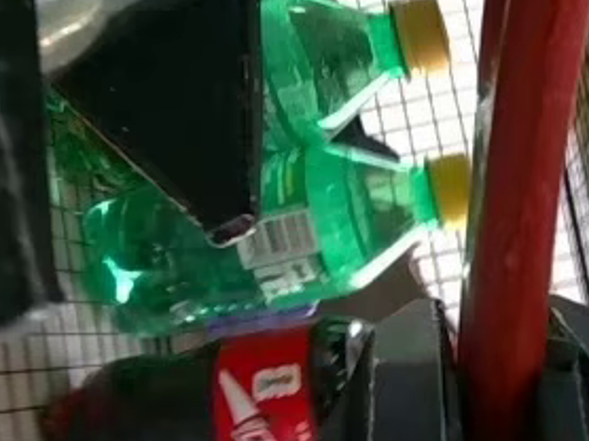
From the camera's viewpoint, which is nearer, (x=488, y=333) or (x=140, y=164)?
(x=488, y=333)

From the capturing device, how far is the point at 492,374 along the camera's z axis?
74 millimetres

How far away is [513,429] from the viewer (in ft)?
0.242

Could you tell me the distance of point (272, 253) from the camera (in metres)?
0.314

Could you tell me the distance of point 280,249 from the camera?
0.314m

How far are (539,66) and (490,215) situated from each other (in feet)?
0.044

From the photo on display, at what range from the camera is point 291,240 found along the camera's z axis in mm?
313

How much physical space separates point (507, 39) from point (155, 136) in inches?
2.81

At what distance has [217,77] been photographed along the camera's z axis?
126 millimetres

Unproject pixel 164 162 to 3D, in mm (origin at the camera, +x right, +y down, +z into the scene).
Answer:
(-19, -9, 131)

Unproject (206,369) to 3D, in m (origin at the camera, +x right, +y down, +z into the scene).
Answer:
(-0.028, 0.049, 0.277)

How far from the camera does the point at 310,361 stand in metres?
0.266

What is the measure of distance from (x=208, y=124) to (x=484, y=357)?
0.067m

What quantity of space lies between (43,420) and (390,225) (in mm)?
143

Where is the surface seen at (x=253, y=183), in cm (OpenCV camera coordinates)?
(-0.6, -0.6, 13.0)

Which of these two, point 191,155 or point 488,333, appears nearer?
point 488,333

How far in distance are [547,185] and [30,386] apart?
0.252 meters

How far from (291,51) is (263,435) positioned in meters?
0.144

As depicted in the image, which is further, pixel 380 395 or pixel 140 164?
pixel 140 164

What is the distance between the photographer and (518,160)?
0.071m

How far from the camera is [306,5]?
324 mm
